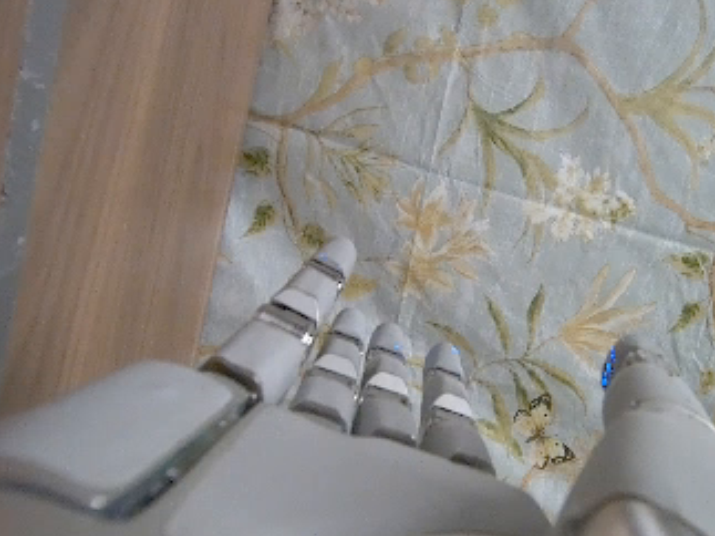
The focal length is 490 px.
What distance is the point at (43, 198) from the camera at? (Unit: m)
0.248 meters
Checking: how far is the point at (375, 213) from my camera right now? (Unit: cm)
47.6 centimeters
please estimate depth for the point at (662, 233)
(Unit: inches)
17.4 inches
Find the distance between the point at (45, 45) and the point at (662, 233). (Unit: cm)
47.2 centimeters
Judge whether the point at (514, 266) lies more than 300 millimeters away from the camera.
yes
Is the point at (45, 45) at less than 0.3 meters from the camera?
yes
